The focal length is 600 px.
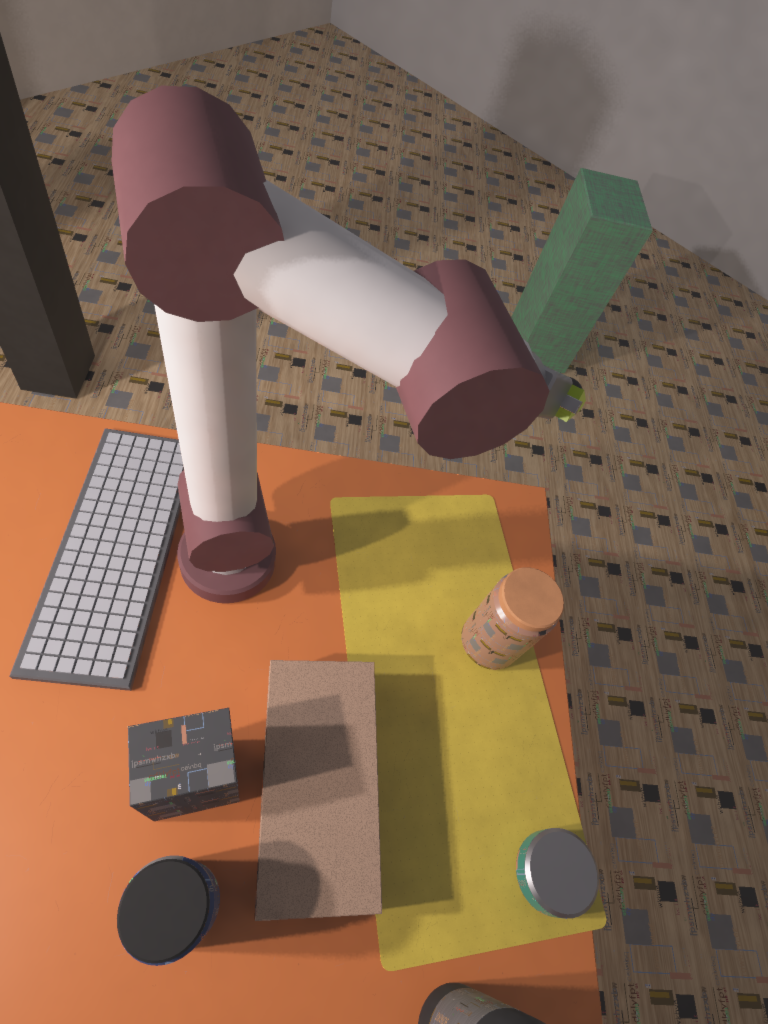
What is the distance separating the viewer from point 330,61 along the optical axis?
303.4 centimetres

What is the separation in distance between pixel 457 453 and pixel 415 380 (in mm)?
70

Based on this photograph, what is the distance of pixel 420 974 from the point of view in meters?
0.614

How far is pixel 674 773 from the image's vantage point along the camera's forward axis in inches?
58.07

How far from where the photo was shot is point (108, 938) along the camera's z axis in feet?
1.912

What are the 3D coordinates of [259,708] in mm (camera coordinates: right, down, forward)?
(-148, 233, 718)

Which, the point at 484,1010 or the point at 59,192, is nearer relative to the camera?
the point at 484,1010

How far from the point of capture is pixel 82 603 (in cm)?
72.6

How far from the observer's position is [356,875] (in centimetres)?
58.9

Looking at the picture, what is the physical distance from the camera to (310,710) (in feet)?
2.169

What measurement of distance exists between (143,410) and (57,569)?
109.4 centimetres

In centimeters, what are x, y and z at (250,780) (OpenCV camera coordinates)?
(-14.9, 30.0, 67.7)

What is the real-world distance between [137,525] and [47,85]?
259.0 centimetres

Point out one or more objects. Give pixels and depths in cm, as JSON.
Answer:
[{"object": "keyboard", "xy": [107, 567], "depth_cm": 75.8}, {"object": "box", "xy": [319, 793], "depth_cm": 62.0}]

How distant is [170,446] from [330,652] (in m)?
0.373

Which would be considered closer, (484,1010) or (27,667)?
(484,1010)

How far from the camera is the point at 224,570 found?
713 mm

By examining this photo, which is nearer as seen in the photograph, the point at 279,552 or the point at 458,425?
the point at 458,425
